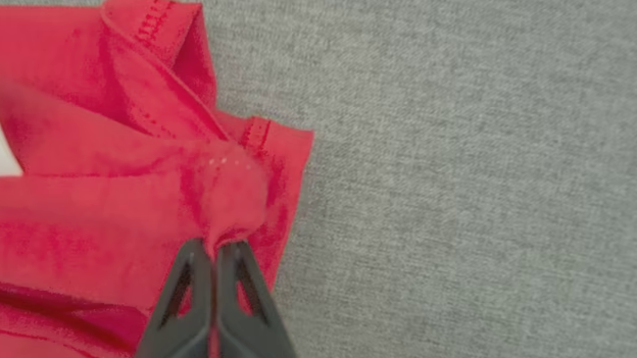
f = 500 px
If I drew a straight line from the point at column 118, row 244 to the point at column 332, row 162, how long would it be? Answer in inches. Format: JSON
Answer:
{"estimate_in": 2.7}
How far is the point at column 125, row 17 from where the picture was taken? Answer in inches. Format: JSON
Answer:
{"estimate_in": 5.4}
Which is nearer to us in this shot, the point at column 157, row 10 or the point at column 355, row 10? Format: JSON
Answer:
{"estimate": "point at column 157, row 10"}
